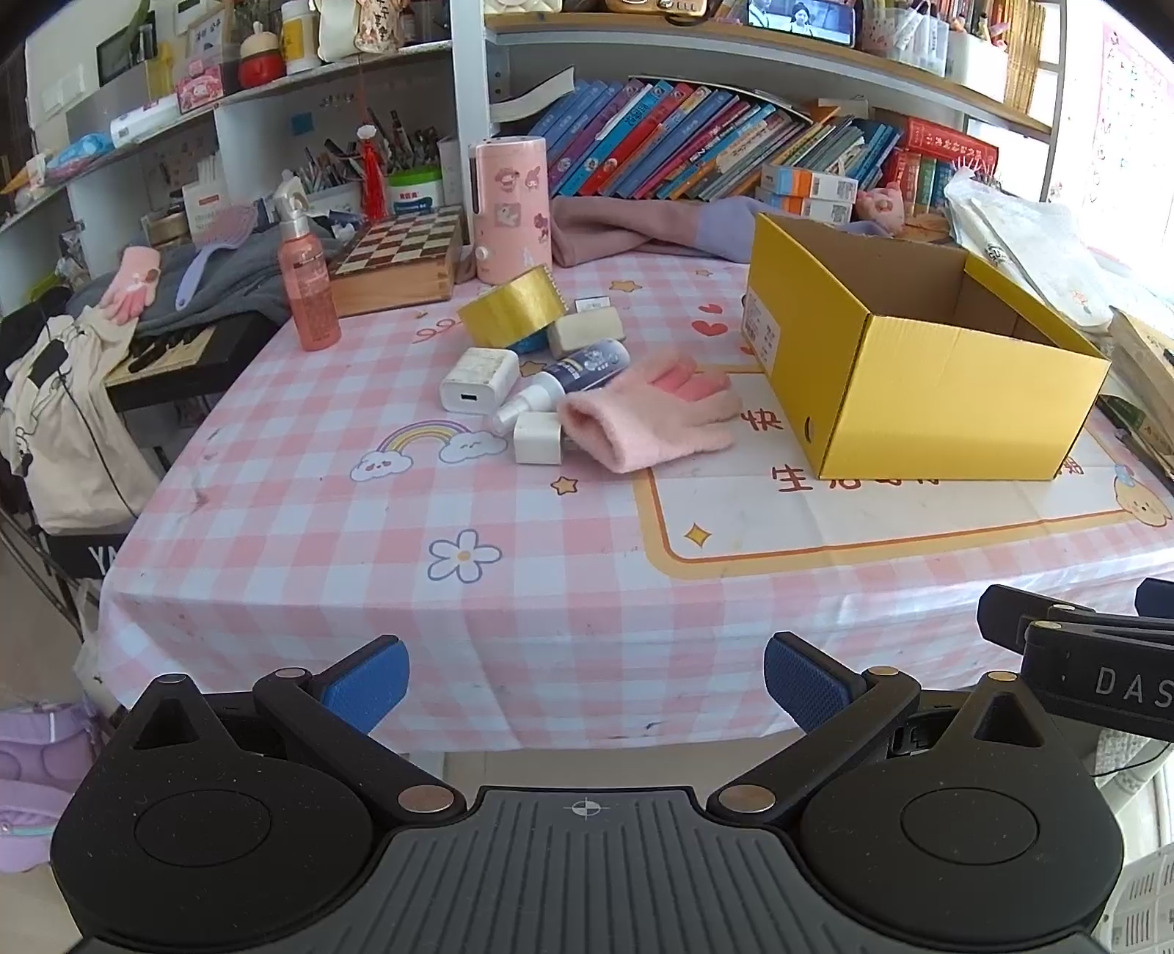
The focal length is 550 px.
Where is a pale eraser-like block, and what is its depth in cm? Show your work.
Position in the image: (585, 332)
Edges: (548, 340), (620, 320)
Size in pixels = sqrt((620 - 548)**2 + (340 - 320)**2) = 75 px
Actual size ~ 5.9 cm
Distance = focal length * actual size / size in pixels = 550 * 5.9 / 75 = 43.3 cm
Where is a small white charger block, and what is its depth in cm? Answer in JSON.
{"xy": [538, 439], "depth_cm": 32.8}
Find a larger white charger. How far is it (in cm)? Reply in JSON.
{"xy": [479, 380], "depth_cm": 36.7}
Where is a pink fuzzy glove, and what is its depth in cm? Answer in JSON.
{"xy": [654, 419], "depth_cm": 34.6}
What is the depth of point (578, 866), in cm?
5.0
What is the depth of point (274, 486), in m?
0.332
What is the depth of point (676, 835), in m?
0.054
